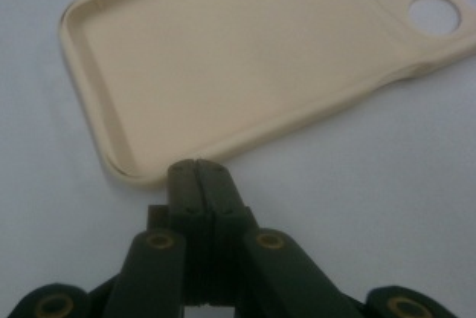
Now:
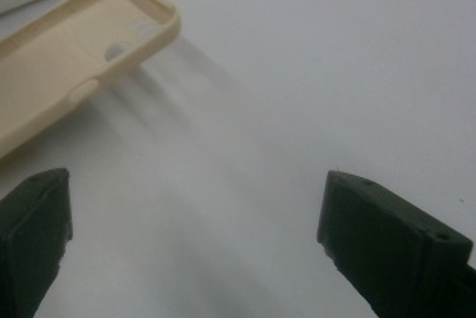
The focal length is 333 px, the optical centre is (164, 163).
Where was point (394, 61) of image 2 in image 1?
out of view
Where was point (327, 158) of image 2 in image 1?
out of view
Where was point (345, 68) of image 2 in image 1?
out of view
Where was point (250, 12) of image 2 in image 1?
out of view
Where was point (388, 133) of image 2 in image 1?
out of view
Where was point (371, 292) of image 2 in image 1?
on the gripper
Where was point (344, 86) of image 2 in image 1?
out of view
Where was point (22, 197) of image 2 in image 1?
on the gripper
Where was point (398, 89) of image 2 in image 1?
out of view
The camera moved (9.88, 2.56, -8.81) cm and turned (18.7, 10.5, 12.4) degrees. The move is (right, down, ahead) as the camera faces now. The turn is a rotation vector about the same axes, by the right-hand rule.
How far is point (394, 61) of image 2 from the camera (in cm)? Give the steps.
Same point in image 1: out of view, so can't triangulate
Depth by eye ≈ 23.8 cm
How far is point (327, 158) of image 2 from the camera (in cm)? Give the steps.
Same point in image 1: out of view, so can't triangulate
Depth by eye ≈ 19.7 cm
